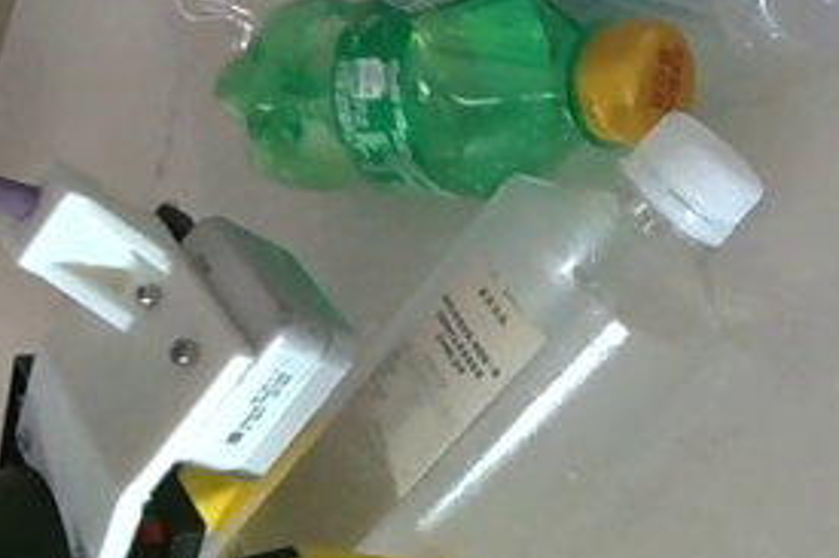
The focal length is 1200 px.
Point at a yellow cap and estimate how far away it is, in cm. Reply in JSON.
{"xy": [639, 62], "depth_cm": 28.3}
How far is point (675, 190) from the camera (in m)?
0.266
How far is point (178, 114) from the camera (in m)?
0.514
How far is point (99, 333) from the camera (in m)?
0.251
